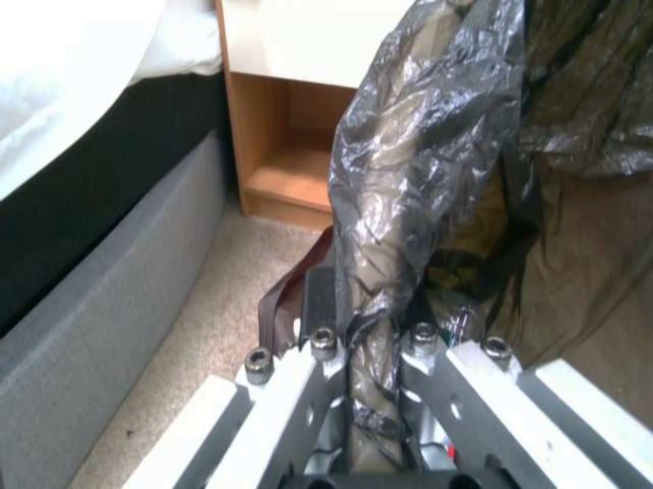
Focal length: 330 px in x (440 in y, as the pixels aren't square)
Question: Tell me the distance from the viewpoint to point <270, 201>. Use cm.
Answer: 83.2

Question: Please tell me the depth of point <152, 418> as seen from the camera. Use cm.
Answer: 50.1

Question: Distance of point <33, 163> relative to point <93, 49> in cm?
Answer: 9.8

